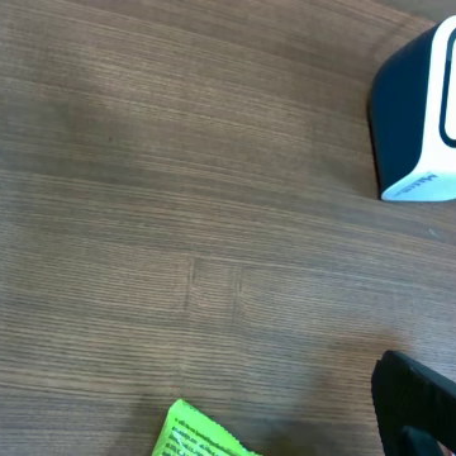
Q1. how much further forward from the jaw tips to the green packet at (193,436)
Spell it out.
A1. four inches

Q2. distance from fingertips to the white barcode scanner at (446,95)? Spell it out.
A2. twelve inches

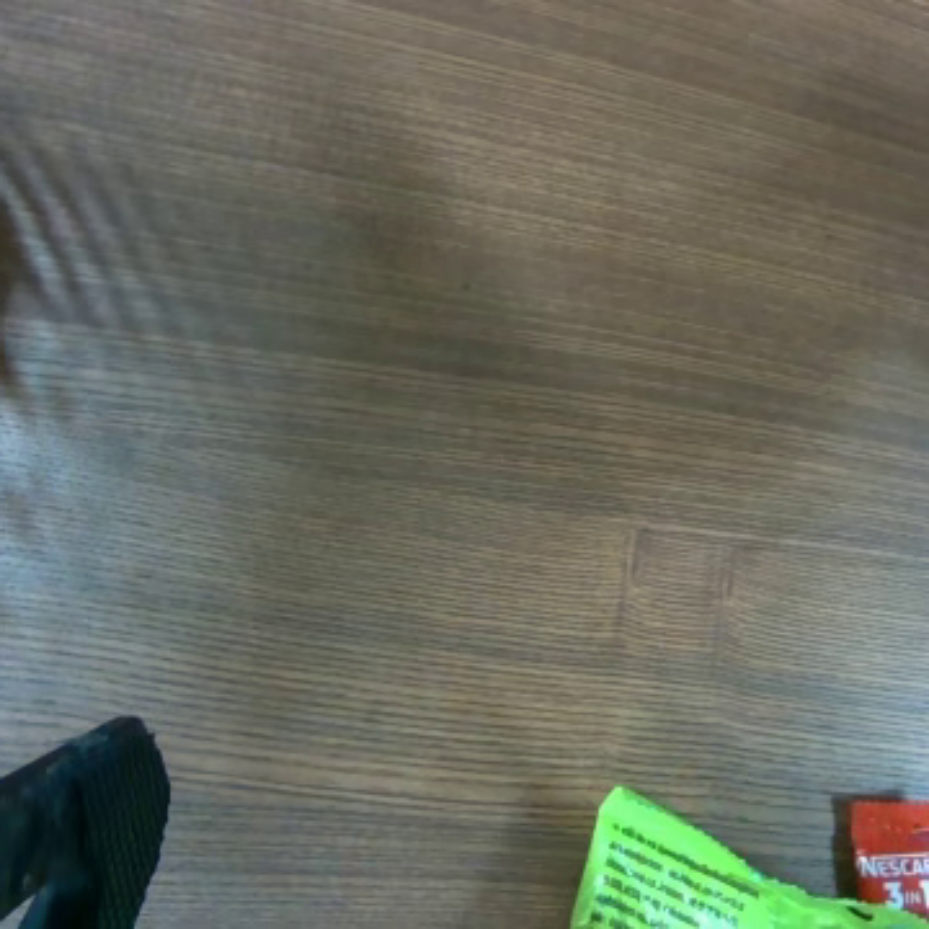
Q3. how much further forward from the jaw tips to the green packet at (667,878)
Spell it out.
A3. four inches

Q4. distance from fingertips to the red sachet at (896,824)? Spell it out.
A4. nine inches

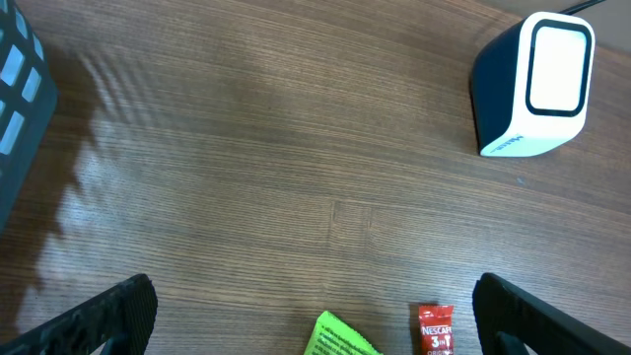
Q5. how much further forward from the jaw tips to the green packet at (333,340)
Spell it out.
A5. four inches

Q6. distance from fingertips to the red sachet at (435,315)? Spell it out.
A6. nine inches

